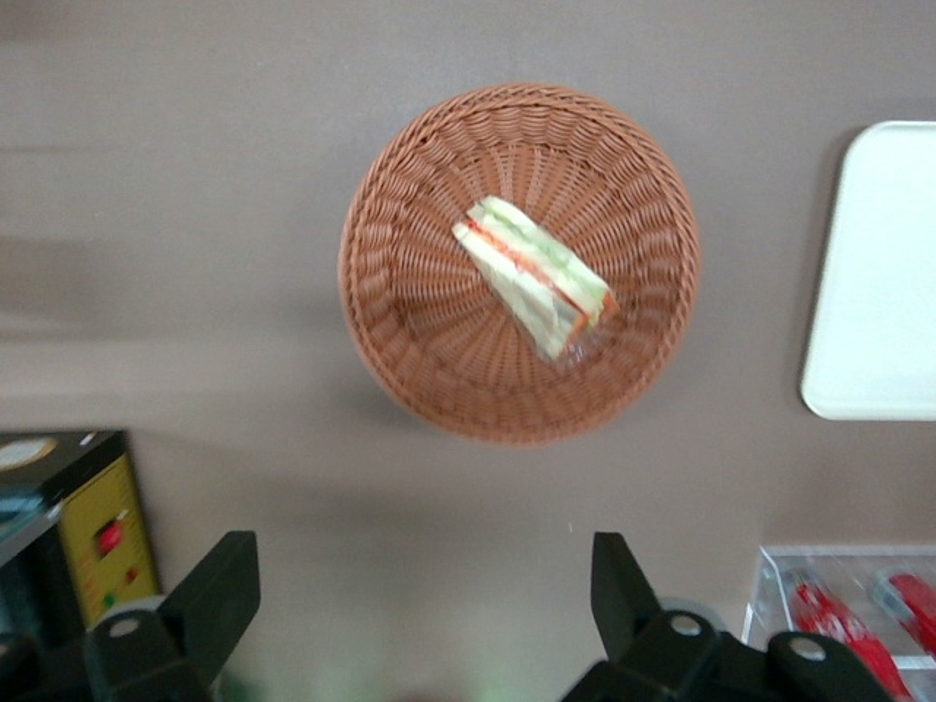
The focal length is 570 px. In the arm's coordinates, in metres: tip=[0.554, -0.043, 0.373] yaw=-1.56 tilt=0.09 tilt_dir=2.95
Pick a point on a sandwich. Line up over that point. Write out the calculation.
Sandwich: pixel (533, 280)
Where the gripper would land: (463, 314)
Error right in the picture ≈ 0.055 m
Error up in the picture ≈ 0.040 m
Picture right, in the arm's axes = (cos(yaw), sin(yaw)) = (cos(-1.56), sin(-1.56)) = (0.011, -1.000)
Picture up, in the arm's axes = (-sin(yaw), cos(yaw)) = (1.000, 0.011)
Move = error right × picture right + error up × picture up = 0.055 × (0.011, -1.000) + 0.040 × (1.000, 0.011) = (0.041, -0.055) m
Goal = tip + move = (0.554, -0.043) + (0.041, -0.055) = (0.595, -0.098) m
Distance to move = √(0.041² + (-0.055)²) = 0.069 m
Lined up to begin with (within 0.02 m)? 0.069 ≥ 0.02, so no
